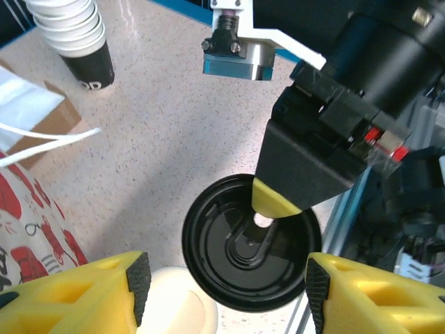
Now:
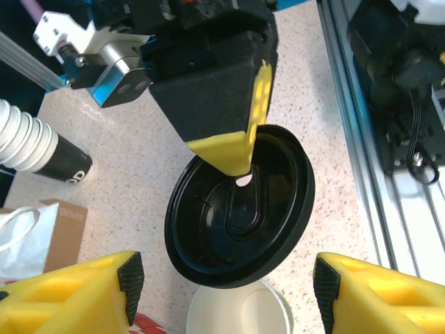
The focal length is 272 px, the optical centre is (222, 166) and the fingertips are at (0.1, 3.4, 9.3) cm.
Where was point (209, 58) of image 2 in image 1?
[326, 150]
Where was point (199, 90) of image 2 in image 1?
[302, 164]
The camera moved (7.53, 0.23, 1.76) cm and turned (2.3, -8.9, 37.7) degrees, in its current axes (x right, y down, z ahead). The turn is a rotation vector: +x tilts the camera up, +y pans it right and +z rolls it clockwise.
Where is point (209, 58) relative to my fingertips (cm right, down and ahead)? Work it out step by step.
Match in image 1: (326, 150)
Lens distortion: small
With the camera's turn undone = (326, 150) rotated by (-2.3, 8.9, -37.7) degrees = (343, 82)
Disparity in x = 343 - 209 = 134 px
Pixels from centre = 343 - 222 = 121 px
Depth = (focal length · move right - pixels from centre · move ahead) / disparity = (272 · 7.53 - 121 · 1.76) / 134 = (2048.16 - 212.96) / 134 = 1835.2 / 134 = 13.7 cm
Right of the camera = (x - centre x) · depth / focal length = (209 - 222) · 13.7 / 272 = -0.7 cm
Down from the camera = (y - centre y) · depth / focal length = (58 - 166) · 13.7 / 272 = -5.4 cm
From the fingertips = (right, down, depth) - fingertips = (-0.7, -5.4, 13.7) - (0.1, 3.4, 9.3) = (-0.8, -8.8, 4.4) cm
If I closed now, would that point be between the fingertips? no
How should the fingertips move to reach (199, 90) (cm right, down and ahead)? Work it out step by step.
Match in image 1: (302, 164)
Lens distortion: small
With the camera's turn undone = (302, 164) rotated by (-2.3, 8.9, -37.7) degrees = (331, 109)
Disparity in x = 331 - 199 = 132 px
Pixels from centre = 331 - 222 = 109 px
Depth = (focal length · move right - pixels from centre · move ahead) / disparity = (272 · 7.53 - 109 · 1.76) / 132 = (2048.16 - 191.84) / 132 = 1856.32 / 132 = 14.1 cm
Right of the camera = (x - centre x) · depth / focal length = (199 - 222) · 14.1 / 272 = -1.2 cm
Down from the camera = (y - centre y) · depth / focal length = (90 - 166) · 14.1 / 272 = -3.9 cm
From the fingertips = (right, down, depth) - fingertips = (-1.2, -3.9, 14.1) - (0.1, 3.4, 9.3) = (-1.3, -7.3, 4.8) cm
If I closed now, would that point be between the fingertips? no
